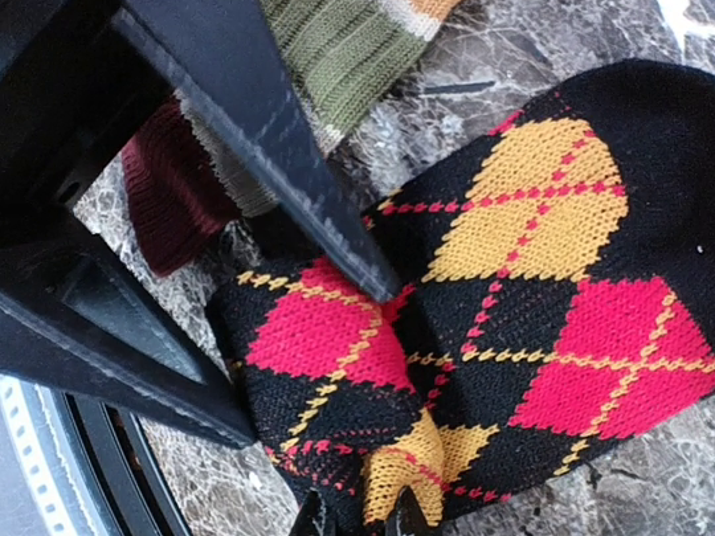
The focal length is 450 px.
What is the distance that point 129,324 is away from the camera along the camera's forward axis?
0.09 metres

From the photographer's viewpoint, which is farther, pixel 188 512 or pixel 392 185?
pixel 188 512

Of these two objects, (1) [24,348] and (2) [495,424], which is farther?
(2) [495,424]

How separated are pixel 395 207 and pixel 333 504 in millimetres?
64

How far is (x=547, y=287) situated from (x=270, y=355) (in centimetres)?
5.7

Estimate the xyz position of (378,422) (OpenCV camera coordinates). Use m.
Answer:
(0.004, 0.029, 0.083)

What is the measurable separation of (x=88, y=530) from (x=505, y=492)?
0.616ft

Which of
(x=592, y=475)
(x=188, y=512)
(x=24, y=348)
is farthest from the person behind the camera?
(x=188, y=512)

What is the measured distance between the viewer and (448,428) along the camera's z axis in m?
0.10

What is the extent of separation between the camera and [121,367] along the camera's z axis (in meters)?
0.07

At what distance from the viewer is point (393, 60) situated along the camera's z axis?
0.332ft

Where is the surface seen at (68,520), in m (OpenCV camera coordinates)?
(-0.144, 0.123, 0.168)

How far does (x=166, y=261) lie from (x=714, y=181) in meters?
0.14

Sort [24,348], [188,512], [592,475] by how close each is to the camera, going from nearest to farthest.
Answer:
[24,348] < [592,475] < [188,512]

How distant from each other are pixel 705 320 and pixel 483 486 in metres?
0.06

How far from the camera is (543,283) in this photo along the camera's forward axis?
87 millimetres

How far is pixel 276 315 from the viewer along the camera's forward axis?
0.290ft

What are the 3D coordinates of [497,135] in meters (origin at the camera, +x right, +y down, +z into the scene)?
(0.030, -0.028, 0.091)

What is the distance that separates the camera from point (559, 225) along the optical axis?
0.279ft

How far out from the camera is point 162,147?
121mm

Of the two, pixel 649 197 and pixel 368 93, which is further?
pixel 368 93

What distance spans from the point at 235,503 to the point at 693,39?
180 mm

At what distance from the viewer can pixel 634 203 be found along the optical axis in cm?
7.8
